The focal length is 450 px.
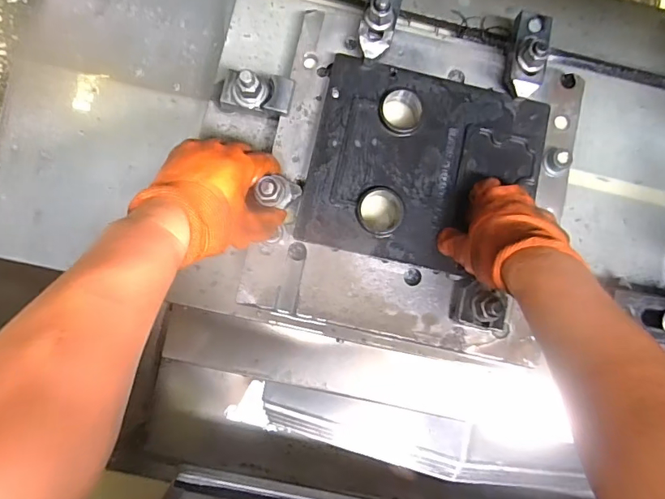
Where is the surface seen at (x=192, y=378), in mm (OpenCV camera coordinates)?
(-300, 276, 1005)

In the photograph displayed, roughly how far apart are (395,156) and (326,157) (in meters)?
0.076

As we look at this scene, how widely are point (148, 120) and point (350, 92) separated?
0.908 ft

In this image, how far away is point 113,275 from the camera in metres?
0.326

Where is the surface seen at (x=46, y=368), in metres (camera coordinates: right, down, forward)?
(-0.163, 0.068, 0.270)

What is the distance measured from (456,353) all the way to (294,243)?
0.217 meters

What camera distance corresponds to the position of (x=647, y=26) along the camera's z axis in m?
0.570

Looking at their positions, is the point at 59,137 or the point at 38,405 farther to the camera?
the point at 59,137

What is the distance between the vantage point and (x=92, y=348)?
0.291 metres

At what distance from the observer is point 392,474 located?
0.944 meters

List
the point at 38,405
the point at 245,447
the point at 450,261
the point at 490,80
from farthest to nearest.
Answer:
the point at 245,447, the point at 490,80, the point at 450,261, the point at 38,405

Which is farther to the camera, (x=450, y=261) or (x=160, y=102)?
(x=160, y=102)

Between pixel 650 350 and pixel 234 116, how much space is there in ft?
1.536

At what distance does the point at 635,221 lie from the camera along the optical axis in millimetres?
543

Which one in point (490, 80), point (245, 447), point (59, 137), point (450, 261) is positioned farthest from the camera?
point (245, 447)

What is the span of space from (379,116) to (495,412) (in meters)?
0.559

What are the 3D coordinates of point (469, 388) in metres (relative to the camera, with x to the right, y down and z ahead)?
(0.241, 0.243, 0.802)

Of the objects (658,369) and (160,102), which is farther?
(160,102)

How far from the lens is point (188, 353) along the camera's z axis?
2.028ft

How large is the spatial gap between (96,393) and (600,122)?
608 mm

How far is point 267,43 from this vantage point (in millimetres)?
553

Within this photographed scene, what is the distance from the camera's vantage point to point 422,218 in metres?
0.487

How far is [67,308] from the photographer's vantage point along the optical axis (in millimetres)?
298
